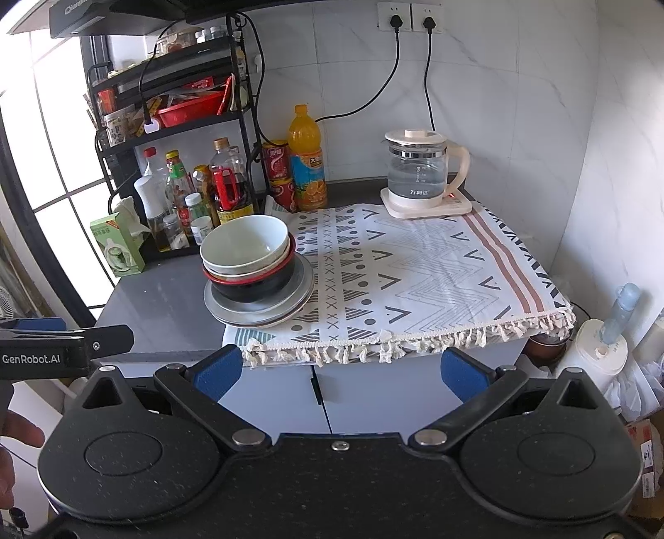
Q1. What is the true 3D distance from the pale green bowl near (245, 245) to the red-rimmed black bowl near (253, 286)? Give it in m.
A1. approx. 0.109 metres

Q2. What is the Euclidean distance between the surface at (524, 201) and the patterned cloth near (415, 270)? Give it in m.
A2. approx. 0.680 metres

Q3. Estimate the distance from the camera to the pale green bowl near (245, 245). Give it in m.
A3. approx. 0.541 metres

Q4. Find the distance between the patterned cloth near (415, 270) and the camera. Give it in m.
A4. approx. 0.595 metres

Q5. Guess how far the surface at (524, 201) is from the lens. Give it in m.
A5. approx. 0.954 metres

